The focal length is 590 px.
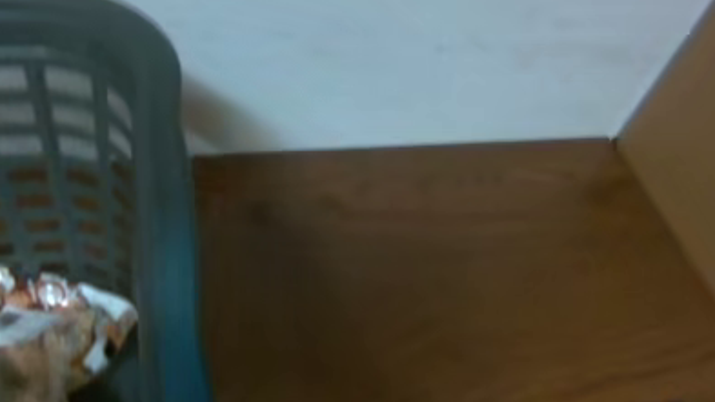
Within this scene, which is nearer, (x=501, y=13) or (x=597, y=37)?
(x=501, y=13)

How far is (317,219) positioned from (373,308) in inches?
4.42

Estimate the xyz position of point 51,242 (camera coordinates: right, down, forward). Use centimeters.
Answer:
(-20.4, 2.8, 38.4)

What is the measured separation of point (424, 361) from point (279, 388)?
130 mm

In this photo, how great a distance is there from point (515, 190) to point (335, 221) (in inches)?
8.61

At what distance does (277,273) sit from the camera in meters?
0.542

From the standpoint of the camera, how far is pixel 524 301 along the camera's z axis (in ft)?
1.888

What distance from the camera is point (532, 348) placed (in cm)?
54.2

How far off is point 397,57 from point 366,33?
4.5 centimetres

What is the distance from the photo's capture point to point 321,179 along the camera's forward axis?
0.631 meters

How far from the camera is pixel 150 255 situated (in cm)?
20.6

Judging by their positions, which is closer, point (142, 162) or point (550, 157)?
point (142, 162)

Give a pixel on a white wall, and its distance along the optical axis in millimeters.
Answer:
[450, 28], 576 millimeters

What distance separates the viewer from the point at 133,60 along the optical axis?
28.3 cm

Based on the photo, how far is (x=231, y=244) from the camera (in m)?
0.554

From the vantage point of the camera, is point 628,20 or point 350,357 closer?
point 350,357

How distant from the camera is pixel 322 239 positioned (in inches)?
22.76

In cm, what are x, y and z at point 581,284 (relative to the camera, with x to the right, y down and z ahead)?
(22.7, 8.6, 60.3)
